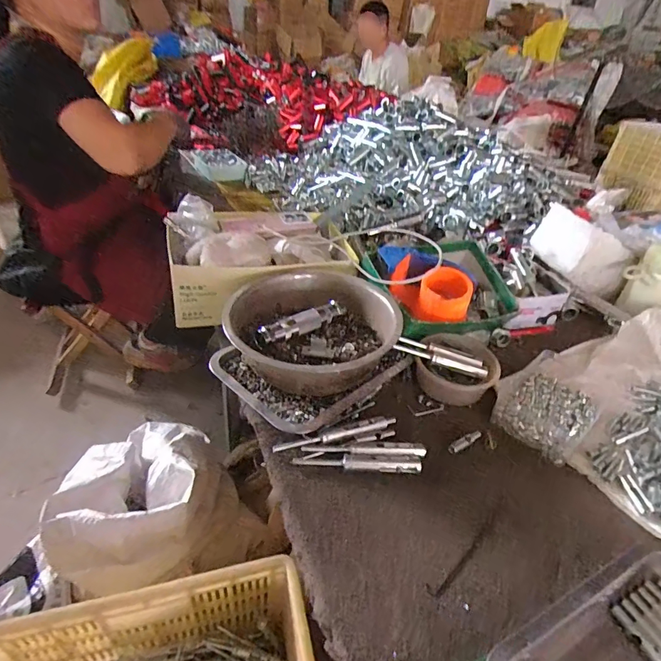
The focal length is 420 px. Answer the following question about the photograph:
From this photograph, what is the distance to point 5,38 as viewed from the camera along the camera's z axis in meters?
0.855

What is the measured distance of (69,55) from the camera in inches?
36.76

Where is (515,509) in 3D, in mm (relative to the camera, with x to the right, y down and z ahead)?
(199, 193, 455)

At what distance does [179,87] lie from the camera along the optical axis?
1.950 metres

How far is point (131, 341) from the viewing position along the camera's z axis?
1312 mm

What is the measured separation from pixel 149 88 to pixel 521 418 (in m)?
2.454

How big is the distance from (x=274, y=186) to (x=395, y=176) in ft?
1.100

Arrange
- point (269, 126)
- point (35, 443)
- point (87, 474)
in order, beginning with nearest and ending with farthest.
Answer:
1. point (87, 474)
2. point (35, 443)
3. point (269, 126)

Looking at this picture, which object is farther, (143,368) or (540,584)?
(143,368)

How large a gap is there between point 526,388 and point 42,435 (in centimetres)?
131.3

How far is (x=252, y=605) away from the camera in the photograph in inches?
29.14

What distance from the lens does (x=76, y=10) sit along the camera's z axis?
3.078 ft

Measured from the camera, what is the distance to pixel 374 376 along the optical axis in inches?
22.25

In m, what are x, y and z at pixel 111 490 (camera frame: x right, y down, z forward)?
(-0.425, 0.310, 0.820)

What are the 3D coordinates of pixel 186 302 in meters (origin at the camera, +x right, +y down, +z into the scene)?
(-0.212, -0.041, 0.625)

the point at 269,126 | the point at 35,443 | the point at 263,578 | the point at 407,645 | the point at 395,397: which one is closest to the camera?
the point at 407,645

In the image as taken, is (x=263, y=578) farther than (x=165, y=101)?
No

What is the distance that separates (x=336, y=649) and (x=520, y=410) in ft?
1.147

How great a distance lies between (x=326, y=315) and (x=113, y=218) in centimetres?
79.2

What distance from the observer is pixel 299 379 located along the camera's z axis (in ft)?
1.594

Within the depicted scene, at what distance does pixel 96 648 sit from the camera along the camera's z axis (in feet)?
2.253

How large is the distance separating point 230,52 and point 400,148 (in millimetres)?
1407

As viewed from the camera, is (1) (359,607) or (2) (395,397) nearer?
(1) (359,607)
